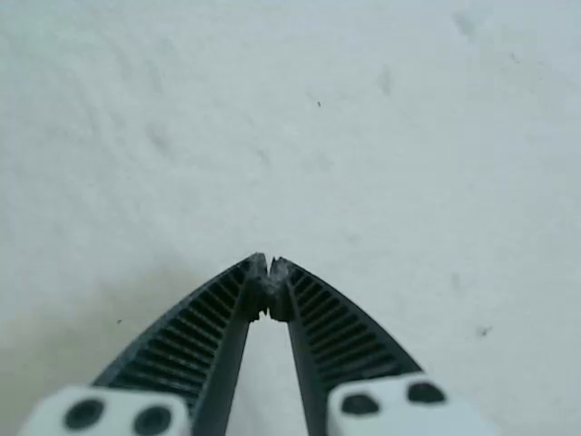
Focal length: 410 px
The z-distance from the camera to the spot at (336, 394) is 8 cm.
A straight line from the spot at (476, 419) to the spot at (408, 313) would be 15 cm long.
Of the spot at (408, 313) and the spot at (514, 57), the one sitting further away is the spot at (514, 57).
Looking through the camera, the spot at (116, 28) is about 23 cm away.
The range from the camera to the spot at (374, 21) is 26 cm.
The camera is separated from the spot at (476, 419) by 7 cm.
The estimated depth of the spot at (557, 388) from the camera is 23 cm.
